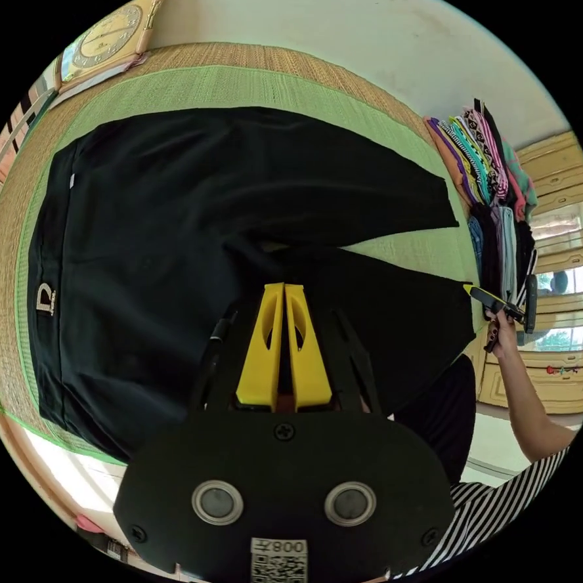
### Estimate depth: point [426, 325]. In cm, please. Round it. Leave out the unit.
28

